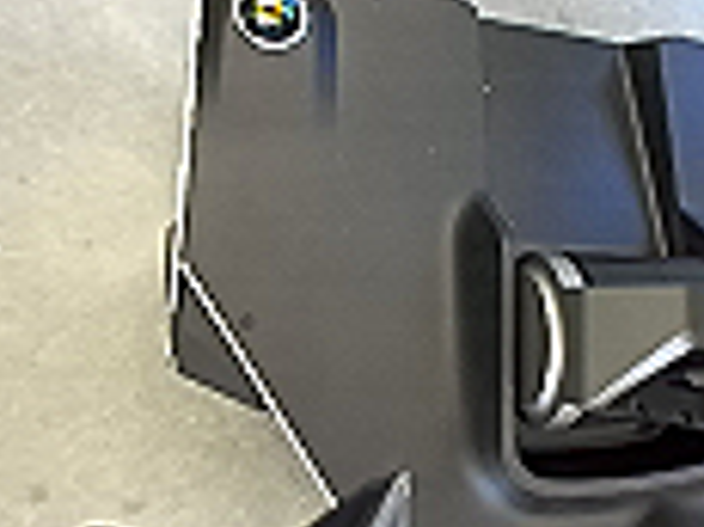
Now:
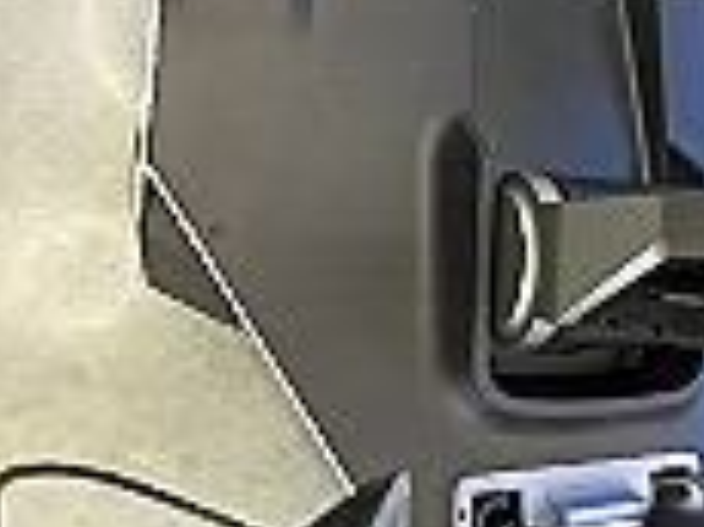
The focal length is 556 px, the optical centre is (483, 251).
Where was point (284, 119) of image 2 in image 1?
[311, 209]
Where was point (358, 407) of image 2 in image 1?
hidden
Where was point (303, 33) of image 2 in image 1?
[327, 126]
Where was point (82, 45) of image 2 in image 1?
[110, 132]
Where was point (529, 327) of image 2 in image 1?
[556, 411]
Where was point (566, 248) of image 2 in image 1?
[592, 334]
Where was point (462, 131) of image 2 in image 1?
[480, 211]
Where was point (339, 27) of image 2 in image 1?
[361, 119]
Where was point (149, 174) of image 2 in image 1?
[181, 266]
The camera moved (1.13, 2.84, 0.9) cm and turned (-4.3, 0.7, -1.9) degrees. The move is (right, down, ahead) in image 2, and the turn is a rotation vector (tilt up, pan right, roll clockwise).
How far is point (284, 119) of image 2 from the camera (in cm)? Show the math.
Match in image 1: (311, 209)
Lens distortion: small
Corrected for the turn = (311, 209) rotated by (4.3, -0.7, 1.9) degrees = (304, 161)
Shift in y = 161 − 119 = 42 px
Pixels from centre = 161 − 251 = -90 px
Depth = (focal length × move down − pixels from centre × move ahead) / shift = (556 × 2.84 − (-90) × 0.9) / 42 = (1579.04 − (-81)) / 42 = 1660.04 / 42 = 39.5 cm
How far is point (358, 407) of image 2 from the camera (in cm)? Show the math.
Match in image 1: hidden, so can't triangulate
Estimated depth ≈ 38.6 cm
